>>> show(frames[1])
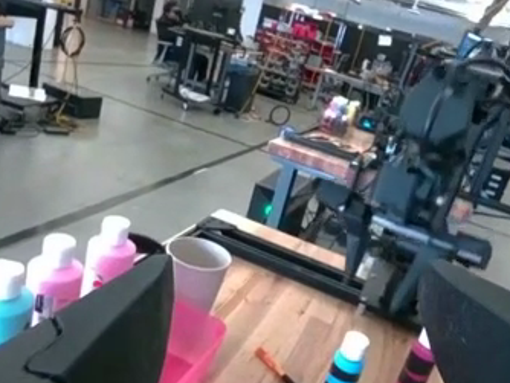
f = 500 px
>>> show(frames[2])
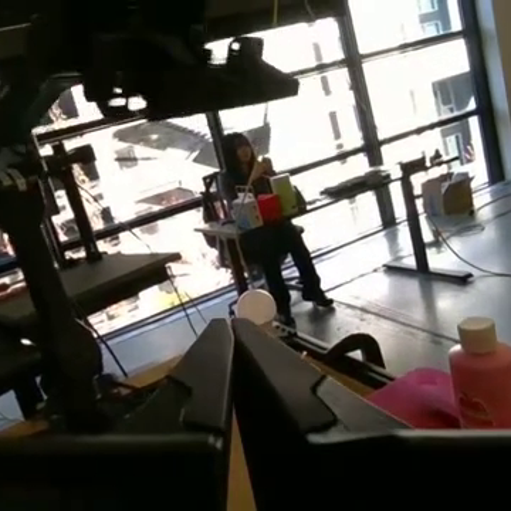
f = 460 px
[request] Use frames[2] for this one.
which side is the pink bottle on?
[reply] right
